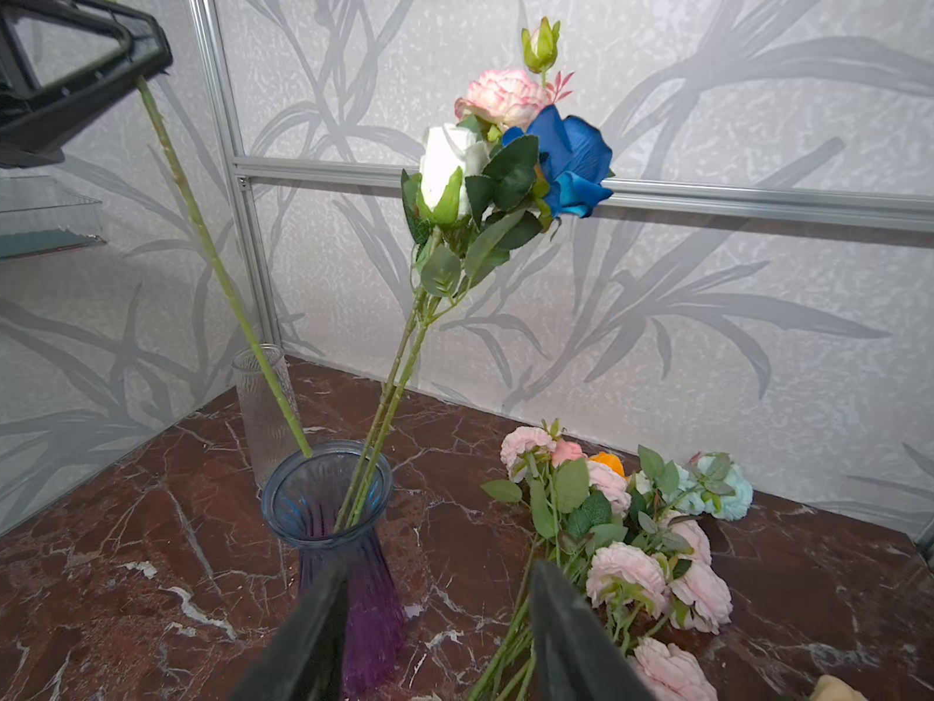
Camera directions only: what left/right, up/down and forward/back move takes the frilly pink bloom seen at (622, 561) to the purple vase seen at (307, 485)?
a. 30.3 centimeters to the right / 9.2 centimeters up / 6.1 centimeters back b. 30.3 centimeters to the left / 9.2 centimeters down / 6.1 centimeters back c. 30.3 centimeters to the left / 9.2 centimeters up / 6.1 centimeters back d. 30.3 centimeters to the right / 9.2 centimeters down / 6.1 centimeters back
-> c. 30.3 centimeters to the left / 9.2 centimeters up / 6.1 centimeters back
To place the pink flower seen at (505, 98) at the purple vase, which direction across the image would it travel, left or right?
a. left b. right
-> a. left
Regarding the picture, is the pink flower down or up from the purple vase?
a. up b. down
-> a. up
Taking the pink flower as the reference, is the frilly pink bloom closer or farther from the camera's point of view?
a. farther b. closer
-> a. farther
